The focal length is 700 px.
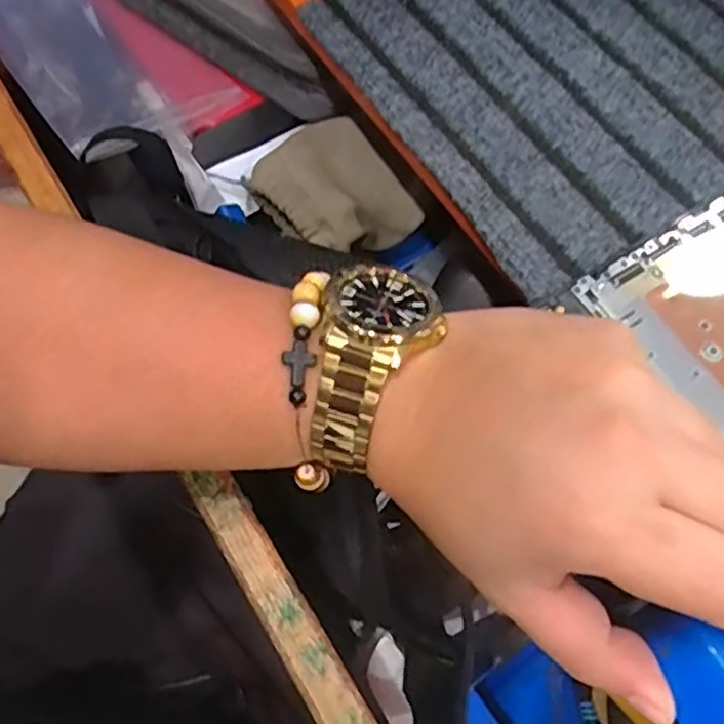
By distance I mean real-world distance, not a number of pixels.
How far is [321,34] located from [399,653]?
0.325 m

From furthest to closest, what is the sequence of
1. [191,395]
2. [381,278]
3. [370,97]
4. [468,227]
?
[370,97], [468,227], [381,278], [191,395]

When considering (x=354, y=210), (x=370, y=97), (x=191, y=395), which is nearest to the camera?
(x=191, y=395)

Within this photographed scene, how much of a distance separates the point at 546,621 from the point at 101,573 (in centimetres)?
30.1

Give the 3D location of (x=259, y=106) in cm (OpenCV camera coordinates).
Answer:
(-7.2, -18.0, 48.9)

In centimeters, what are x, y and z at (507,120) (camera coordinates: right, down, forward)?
(7.5, -12.4, 35.8)

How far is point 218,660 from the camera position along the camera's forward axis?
0.411m

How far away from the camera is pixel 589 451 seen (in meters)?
0.190

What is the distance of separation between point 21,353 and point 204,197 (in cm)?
22.8

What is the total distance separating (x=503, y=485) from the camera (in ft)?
0.645

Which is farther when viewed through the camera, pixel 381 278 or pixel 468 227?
pixel 468 227

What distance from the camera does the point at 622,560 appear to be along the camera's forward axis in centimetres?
18.6

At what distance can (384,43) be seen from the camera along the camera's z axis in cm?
38.0

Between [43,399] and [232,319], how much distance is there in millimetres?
69

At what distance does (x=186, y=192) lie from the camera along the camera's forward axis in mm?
445

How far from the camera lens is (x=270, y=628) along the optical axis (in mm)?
256

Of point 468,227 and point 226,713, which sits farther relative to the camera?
point 226,713

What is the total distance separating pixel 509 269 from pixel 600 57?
147mm

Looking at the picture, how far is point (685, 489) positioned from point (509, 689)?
238 millimetres

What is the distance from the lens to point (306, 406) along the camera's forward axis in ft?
0.764

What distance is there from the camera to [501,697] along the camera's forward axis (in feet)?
1.243

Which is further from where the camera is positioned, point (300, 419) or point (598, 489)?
point (300, 419)

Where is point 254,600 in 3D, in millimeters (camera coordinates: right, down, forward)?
(-40, 89, 260)
